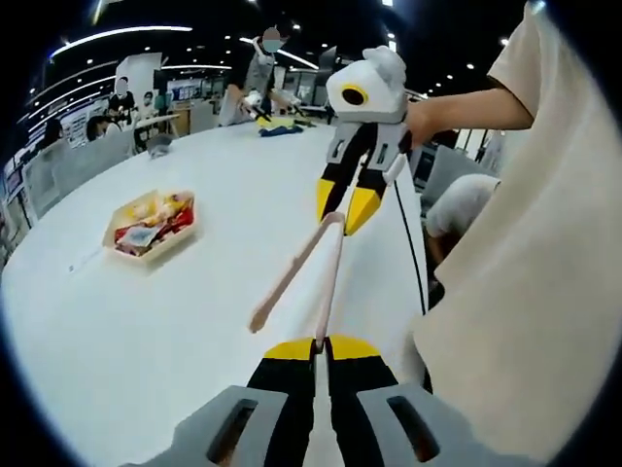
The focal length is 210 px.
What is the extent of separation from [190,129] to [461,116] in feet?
15.45

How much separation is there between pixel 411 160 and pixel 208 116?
4.16m

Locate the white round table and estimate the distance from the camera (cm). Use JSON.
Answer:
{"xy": [224, 185], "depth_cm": 46.6}

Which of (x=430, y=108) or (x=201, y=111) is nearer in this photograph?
(x=430, y=108)

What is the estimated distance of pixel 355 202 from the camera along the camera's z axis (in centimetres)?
19.0

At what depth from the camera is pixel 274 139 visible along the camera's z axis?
0.90 m

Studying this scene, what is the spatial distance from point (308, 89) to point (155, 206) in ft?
17.53

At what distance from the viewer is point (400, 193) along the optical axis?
61.4 centimetres

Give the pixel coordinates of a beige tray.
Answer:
(110, 234)

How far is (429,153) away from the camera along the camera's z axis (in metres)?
2.52

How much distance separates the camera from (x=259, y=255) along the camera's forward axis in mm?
307

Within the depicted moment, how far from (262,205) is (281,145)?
53.0 cm

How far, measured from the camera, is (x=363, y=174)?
0.19 m

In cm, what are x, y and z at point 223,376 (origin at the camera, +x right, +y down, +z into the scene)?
(-9.6, 13.9, 16.3)

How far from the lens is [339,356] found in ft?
0.27

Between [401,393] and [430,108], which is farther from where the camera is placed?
[430,108]

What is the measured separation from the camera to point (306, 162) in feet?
2.19

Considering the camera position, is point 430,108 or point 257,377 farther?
point 430,108

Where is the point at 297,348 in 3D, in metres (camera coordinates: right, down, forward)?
(-0.009, 0.053, 0.091)
